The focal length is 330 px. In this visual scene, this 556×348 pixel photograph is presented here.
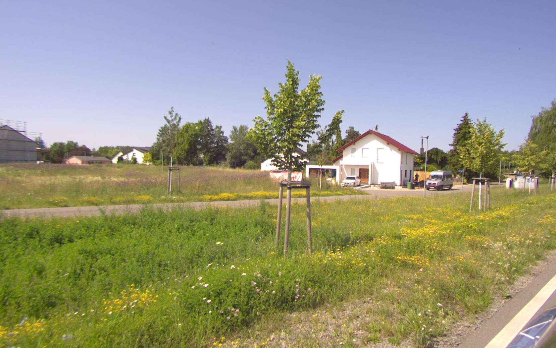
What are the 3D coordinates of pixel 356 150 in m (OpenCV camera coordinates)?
(12.50, -3.67, 53.18)

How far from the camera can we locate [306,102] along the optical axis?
23.3 feet

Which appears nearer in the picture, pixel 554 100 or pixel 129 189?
pixel 129 189

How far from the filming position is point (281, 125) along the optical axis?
6534 millimetres

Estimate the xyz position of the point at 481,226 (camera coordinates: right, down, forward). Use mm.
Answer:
(5114, 1256, 8469)

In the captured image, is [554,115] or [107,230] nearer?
[107,230]

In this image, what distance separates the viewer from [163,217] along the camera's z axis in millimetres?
10324

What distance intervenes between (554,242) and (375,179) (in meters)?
45.3

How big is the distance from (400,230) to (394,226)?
2.87 feet

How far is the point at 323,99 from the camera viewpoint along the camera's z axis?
6.46m

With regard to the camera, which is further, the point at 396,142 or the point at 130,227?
the point at 396,142

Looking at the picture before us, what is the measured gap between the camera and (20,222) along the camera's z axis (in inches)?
340

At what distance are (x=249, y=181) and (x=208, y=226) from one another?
2227cm

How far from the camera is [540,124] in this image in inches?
2774

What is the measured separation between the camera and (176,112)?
64.3 ft

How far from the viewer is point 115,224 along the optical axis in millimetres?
9401

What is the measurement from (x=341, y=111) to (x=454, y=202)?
17572 millimetres

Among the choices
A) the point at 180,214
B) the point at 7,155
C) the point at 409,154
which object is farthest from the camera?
the point at 7,155

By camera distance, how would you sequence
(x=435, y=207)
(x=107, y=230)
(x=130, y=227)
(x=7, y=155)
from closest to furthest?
1. (x=107, y=230)
2. (x=130, y=227)
3. (x=435, y=207)
4. (x=7, y=155)

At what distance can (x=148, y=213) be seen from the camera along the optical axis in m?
10.9

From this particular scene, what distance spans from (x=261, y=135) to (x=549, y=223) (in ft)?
27.3

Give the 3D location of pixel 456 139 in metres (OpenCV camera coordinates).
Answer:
(36.06, -6.79, 67.71)

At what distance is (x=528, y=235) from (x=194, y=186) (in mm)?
20345
